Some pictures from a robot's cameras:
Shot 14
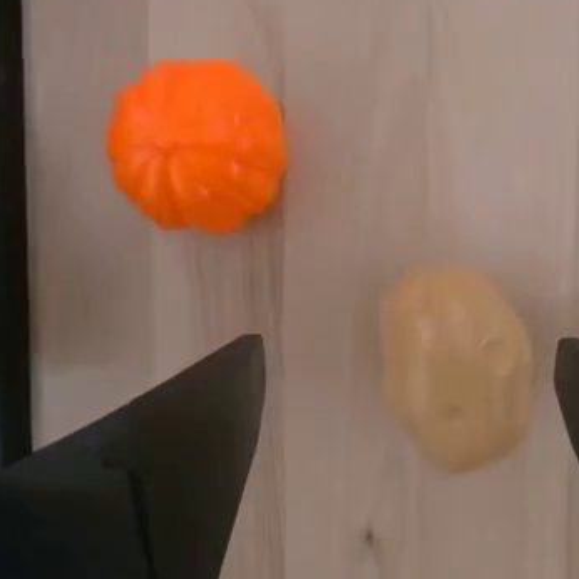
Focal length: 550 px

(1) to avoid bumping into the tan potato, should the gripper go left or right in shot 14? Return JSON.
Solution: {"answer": "left"}
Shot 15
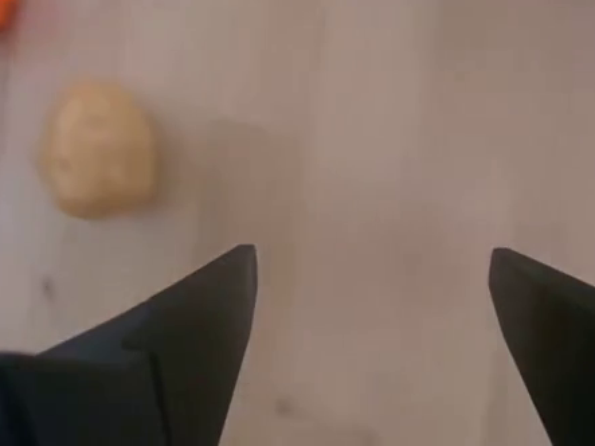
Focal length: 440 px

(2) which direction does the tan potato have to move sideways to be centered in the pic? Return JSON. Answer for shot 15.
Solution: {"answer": "right"}
